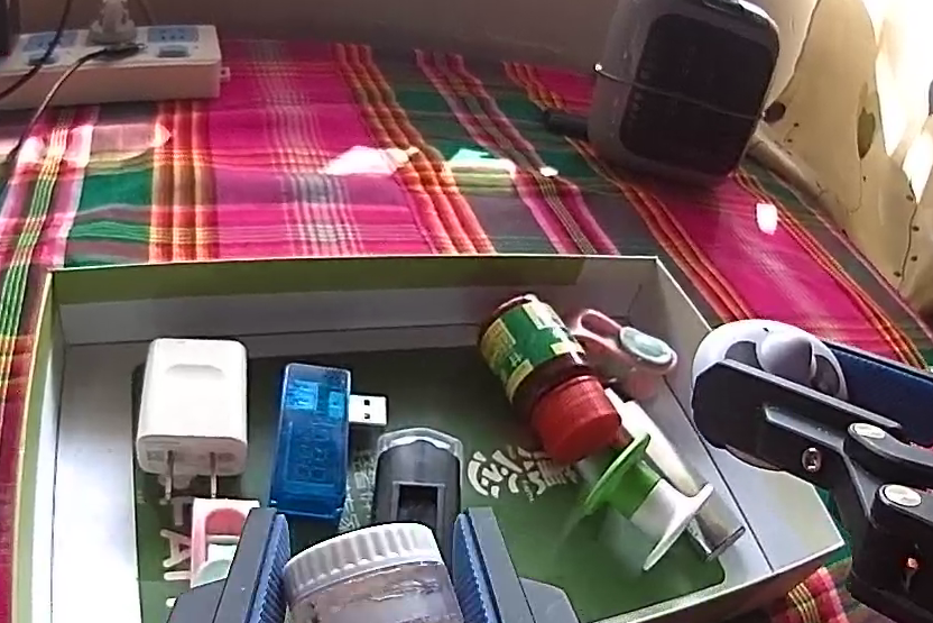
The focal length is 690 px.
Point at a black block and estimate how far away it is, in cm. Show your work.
Location: (418, 475)
Edges: (374, 488), (461, 492)
Size in the image = √((461 − 374)² + (492 − 488)²) = 87 px
Physical size ≈ 2.5 cm
Distance from the camera = focal length × physical size / size in the image = 690 × 2.5 / 87 = 19.8 cm
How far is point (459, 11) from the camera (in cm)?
52.8
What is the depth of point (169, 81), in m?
0.38
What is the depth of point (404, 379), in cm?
24.9
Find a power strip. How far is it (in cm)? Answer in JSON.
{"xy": [114, 83], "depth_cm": 37.5}
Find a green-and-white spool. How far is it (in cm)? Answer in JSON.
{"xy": [648, 486], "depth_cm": 19.9}
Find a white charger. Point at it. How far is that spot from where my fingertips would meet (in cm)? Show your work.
Where the fingertips would meet: at (362, 530), depth ≈ 13.1 cm
White charger: at (194, 413), depth ≈ 19.8 cm
Forward = object depth − fingertip depth = 19.8 − 13.1 = 6.7 cm
Right of the fingertips ≈ -5.0 cm
Down from the fingertips ≈ -1.6 cm
Distance = √(forward² + right² + down²) = √(6.7² + (-5.0)² + (-1.6)²) = 8.5 cm
